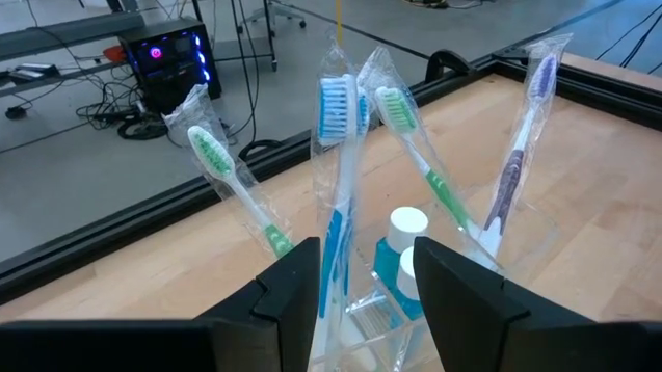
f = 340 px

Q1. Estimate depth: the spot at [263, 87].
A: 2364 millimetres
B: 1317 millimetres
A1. A

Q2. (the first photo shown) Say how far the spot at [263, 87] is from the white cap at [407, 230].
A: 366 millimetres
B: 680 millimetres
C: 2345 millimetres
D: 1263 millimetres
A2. C

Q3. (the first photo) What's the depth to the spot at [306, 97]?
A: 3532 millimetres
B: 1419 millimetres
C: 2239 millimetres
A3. C

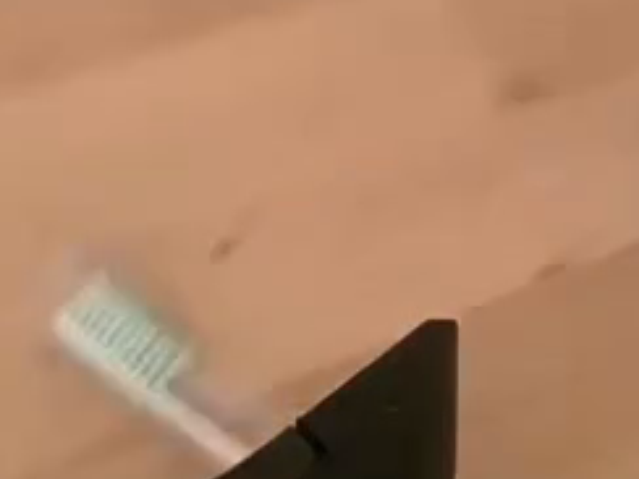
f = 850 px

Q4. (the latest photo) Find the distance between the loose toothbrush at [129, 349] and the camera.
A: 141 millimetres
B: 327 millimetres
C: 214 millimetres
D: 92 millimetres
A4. C

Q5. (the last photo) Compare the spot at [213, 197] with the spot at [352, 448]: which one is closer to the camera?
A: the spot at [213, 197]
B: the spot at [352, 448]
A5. B

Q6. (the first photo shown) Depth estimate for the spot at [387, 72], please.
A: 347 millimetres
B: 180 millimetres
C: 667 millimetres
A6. B

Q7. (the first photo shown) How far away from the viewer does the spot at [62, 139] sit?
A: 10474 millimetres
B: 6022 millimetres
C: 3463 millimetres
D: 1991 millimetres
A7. D

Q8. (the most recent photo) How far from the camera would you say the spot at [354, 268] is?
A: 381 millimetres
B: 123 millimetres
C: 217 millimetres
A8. C

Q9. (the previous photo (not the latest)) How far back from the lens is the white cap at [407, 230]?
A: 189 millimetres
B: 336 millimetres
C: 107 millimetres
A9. A

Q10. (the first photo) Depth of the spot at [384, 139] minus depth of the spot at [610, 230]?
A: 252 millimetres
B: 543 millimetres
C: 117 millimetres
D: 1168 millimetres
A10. C

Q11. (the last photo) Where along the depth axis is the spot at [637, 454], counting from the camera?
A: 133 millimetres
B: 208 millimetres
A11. B

